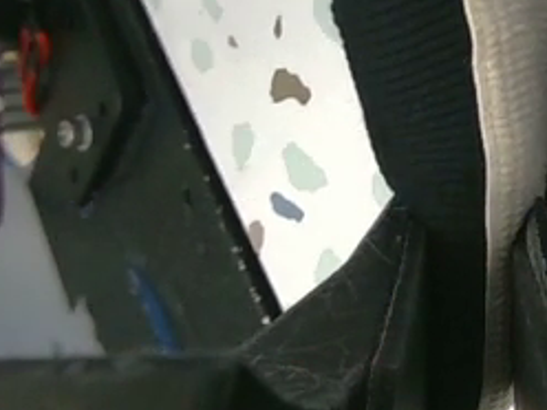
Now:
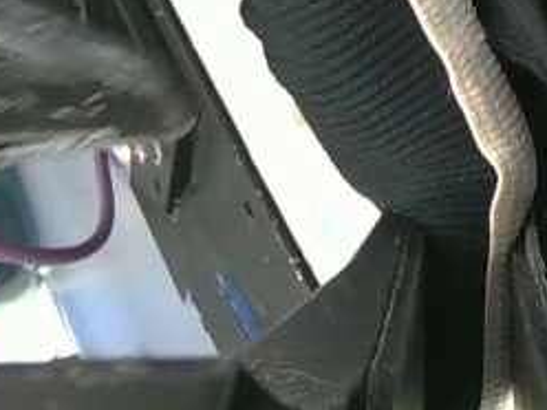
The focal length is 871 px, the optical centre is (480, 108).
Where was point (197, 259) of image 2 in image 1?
[105, 257]
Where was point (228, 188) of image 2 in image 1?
[165, 177]
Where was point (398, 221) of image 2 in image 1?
on the gripper
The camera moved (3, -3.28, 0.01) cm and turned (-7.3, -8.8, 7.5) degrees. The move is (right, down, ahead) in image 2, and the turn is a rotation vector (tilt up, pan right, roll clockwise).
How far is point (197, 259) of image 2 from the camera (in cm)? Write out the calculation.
In image 1: (105, 257)
Lens distortion: small
Without the rotation = (105, 257) rotated by (7.3, 8.8, -7.5) degrees = (273, 176)
Disparity in y = 176 − 259 = -83 px
Pixels from centre = 176 − 108 = 68 px
Depth = (focal length × move down − pixels from centre × move ahead) ÷ disparity = (871 × (-3.28) − 68 × 0.01) ÷ (-83) = (-2856.88 − 0.68) ÷ (-83) = -2857.56 ÷ (-83) = 34.4 cm
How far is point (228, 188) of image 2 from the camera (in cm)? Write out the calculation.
In image 1: (165, 177)
Lens distortion: small
Without the rotation = (165, 177) rotated by (7.3, 8.8, -7.5) degrees = (314, 96)
Disparity in y = 96 − 188 = -92 px
Pixels from centre = 96 − 108 = -12 px
Depth = (focal length × move down − pixels from centre × move ahead) ÷ disparity = (871 × (-3.28) − (-12) × 0.01) ÷ (-92) = (-2856.88 − (-0.12)) ÷ (-92) = -2856.76 ÷ (-92) = 31.1 cm
